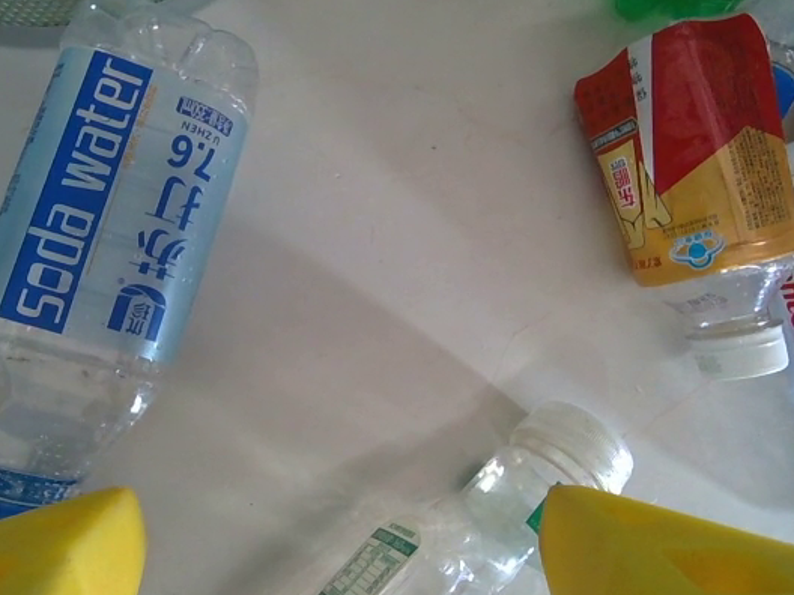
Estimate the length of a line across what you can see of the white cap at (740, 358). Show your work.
Physical size ~ 1.7 cm
Edge pixels: (736, 335), (744, 378)
Size in the image = sqrt((744 - 736)**2 + (378 - 335)**2) = 44 px
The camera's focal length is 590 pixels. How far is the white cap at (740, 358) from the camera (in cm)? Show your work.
Distance = focal length * physical size / size in the image = 590 * 1.7 / 44 = 22.8 cm
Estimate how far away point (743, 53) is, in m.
0.207
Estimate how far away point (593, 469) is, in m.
0.200
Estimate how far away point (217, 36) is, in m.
0.168
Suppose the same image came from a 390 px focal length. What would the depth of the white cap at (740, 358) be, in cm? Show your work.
Distance = focal length * physical size / size in the image = 390 * 1.7 / 44 = 15.1 cm
